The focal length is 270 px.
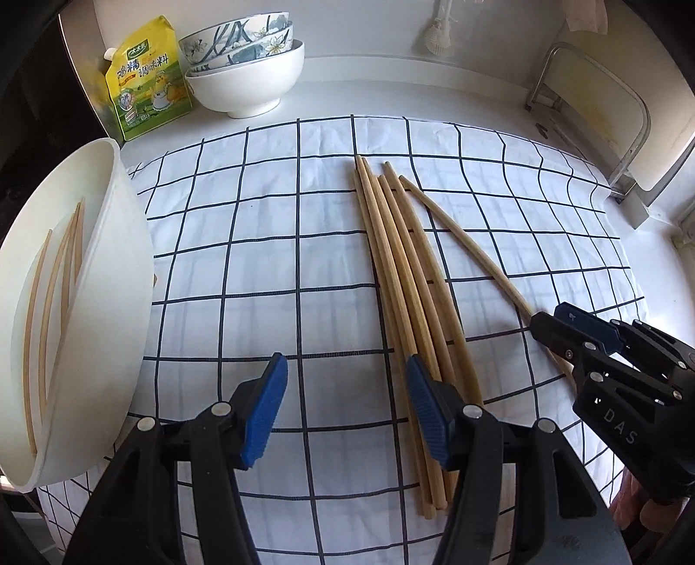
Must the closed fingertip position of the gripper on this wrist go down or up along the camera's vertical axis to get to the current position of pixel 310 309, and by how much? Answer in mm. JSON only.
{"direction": "up", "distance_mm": 25}

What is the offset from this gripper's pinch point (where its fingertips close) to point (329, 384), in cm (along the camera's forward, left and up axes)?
(0.0, 0.9, -1.3)

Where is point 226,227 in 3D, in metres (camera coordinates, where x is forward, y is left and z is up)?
(0.170, 0.085, 0.045)

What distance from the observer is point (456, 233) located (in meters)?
0.172

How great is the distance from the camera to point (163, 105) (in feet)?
0.758

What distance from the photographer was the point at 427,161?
19.9 centimetres

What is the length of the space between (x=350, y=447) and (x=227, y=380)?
7.5 cm

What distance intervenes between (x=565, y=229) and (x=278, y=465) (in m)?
0.290

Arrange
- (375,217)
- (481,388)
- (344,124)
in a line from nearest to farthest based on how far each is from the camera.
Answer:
(481,388) → (375,217) → (344,124)

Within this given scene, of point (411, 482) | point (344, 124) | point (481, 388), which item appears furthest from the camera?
point (344, 124)

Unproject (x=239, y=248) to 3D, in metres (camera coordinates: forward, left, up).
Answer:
(0.163, 0.071, 0.028)

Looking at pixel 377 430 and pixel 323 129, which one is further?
pixel 323 129

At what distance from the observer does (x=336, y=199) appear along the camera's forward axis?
0.182 metres

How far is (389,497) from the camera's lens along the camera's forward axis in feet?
0.348

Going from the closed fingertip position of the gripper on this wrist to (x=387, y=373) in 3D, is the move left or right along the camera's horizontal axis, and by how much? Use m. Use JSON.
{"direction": "right", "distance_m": 0.022}

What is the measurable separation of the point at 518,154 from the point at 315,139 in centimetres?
19.1

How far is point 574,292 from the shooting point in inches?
6.16

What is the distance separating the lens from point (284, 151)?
0.194 metres

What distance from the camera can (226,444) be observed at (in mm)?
63

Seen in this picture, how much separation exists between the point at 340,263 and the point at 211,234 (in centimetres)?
9.5

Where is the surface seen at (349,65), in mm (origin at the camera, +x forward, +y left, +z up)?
(266, -4, 307)

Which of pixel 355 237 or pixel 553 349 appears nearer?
pixel 553 349

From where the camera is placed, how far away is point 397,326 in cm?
14.1

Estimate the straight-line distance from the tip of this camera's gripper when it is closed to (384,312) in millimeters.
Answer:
36

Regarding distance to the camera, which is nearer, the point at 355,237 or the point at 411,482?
the point at 411,482

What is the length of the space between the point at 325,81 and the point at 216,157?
0.210m

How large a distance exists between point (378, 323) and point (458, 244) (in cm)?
8.1
